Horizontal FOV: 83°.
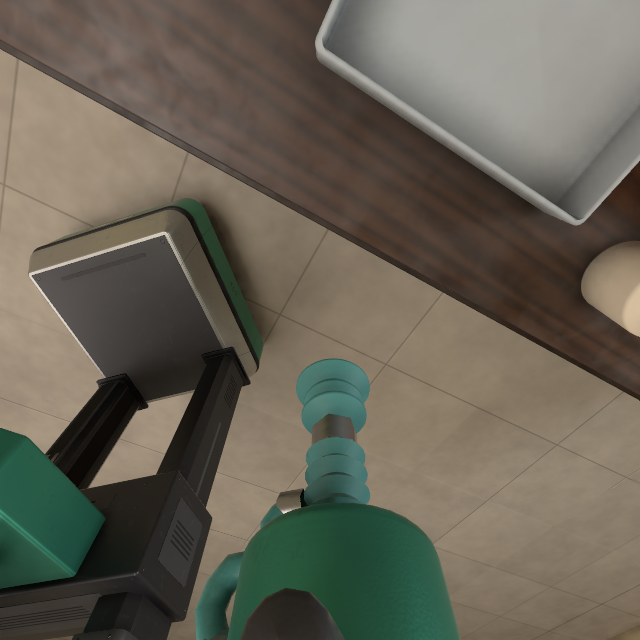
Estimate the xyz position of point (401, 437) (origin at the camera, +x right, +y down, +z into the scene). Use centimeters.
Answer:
(35.4, 51.1, 157.3)

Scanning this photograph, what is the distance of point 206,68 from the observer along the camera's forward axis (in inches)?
11.68

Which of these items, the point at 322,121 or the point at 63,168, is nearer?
the point at 322,121

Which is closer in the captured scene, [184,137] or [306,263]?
[184,137]

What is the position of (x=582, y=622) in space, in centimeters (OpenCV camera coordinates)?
(175.7, 202.4, 242.2)

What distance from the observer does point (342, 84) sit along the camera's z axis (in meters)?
0.301

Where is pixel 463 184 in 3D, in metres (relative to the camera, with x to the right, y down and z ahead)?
(0.135, -0.127, 0.340)

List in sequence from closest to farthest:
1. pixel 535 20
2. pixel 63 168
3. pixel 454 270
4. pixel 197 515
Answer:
pixel 535 20 < pixel 454 270 < pixel 197 515 < pixel 63 168

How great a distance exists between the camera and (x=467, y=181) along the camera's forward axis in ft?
1.110

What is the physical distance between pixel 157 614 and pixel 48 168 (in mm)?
1146

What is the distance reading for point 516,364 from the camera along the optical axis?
4.519ft

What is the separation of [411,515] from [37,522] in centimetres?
176.0

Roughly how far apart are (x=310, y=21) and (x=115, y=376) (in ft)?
3.580

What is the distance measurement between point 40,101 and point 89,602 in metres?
1.158

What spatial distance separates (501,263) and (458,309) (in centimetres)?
93.2

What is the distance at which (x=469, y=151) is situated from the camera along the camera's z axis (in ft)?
0.920

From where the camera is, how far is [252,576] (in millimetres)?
61

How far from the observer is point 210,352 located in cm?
104.9

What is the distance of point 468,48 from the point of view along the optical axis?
0.938 feet

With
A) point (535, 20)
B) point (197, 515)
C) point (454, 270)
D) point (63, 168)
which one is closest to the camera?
point (535, 20)

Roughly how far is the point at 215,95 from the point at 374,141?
5.56 inches

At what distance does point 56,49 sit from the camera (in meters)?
0.291

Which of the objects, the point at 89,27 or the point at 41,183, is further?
the point at 41,183
